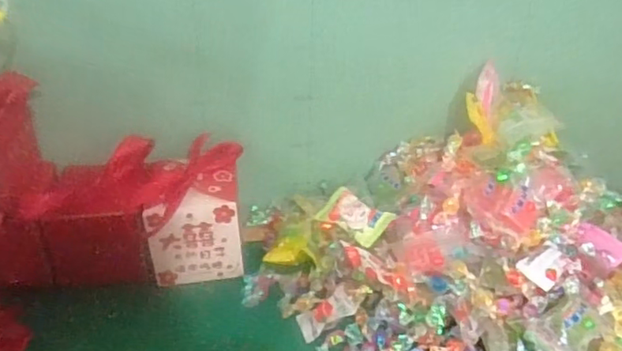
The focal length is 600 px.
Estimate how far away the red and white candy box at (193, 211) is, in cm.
56.1
